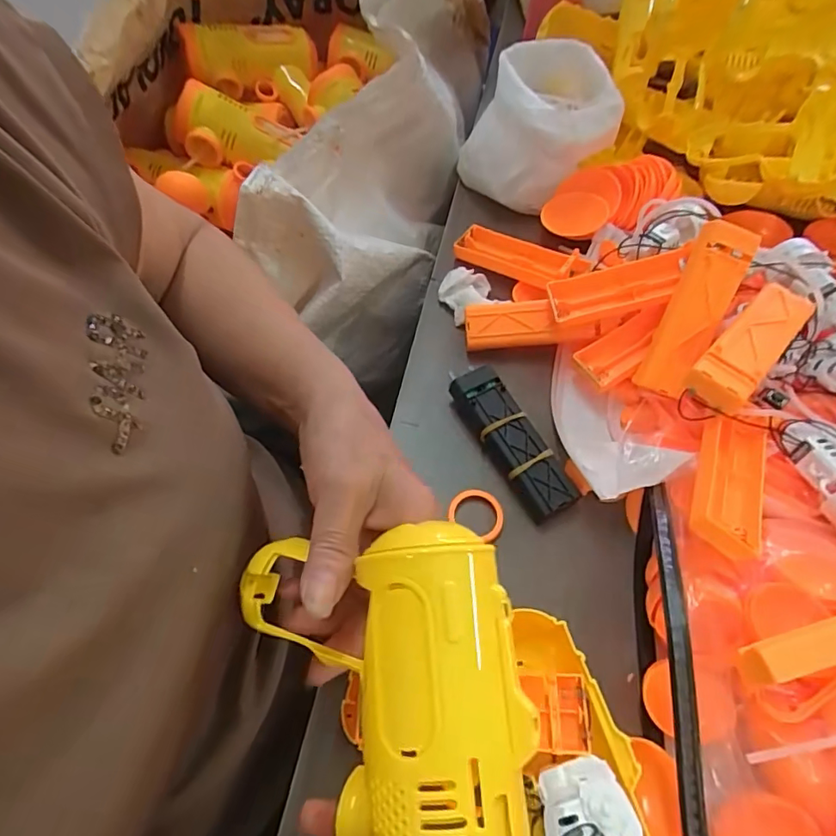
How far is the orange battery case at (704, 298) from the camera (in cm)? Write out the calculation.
Endpoints: (733, 224), (653, 392)
Real size ≈ 12.0 cm
Size in the image = √((733 − 653)² + (392 − 224)²) = 186 px
Focal length ≈ 500 px
Distance = focal length × real size / size in the image = 500 × 12.0 / 186 = 32.3 cm
